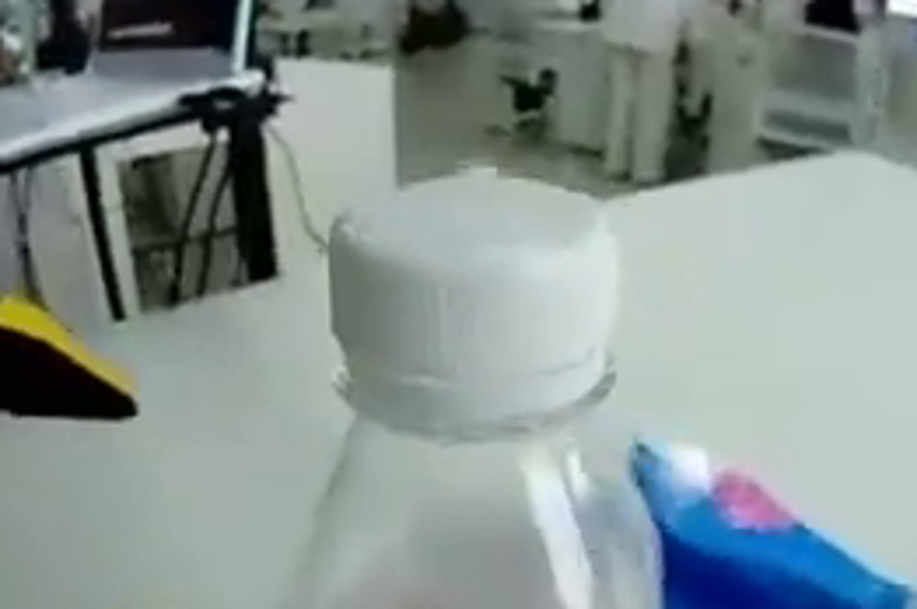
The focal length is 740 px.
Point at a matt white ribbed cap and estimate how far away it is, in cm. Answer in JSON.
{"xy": [470, 285], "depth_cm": 7.1}
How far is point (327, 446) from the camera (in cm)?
34.6
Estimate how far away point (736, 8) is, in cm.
327.1
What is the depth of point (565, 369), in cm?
7.6
